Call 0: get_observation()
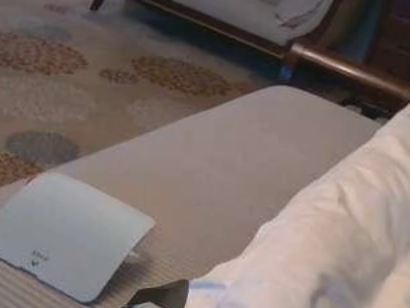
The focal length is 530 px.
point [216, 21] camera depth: 3.27 meters
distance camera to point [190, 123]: 1.31 meters
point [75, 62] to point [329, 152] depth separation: 1.40 meters
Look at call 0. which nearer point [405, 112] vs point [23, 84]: Point [405, 112]
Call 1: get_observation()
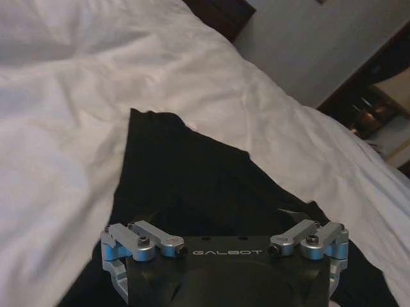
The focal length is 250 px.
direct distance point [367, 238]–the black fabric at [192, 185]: 0.51 meters
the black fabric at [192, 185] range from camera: 0.29 meters
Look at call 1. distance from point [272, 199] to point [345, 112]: 3.36 meters
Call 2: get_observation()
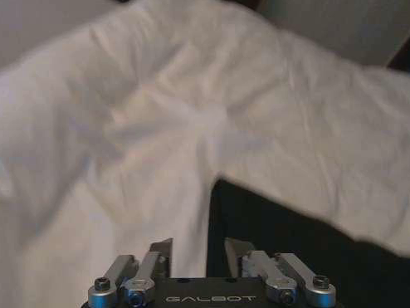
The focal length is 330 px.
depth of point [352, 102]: 0.97 meters
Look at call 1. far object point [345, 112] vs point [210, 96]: Point [345, 112]
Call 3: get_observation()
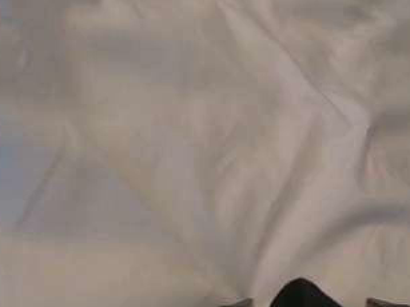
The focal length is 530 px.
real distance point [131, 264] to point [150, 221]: 0.02 meters
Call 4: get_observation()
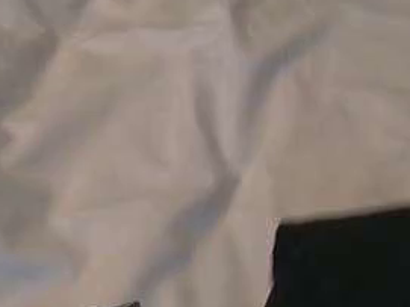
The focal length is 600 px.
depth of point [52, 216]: 0.33 meters
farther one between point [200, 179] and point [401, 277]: Point [200, 179]
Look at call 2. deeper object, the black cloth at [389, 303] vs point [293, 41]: Point [293, 41]
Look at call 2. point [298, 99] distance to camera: 0.76 meters
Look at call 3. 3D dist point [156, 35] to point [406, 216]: 0.17 meters
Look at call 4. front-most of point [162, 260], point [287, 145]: Point [162, 260]
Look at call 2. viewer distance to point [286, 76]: 0.88 meters
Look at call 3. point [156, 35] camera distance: 0.27 meters
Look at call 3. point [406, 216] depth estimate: 0.30 meters
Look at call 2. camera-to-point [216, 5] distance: 1.36 meters
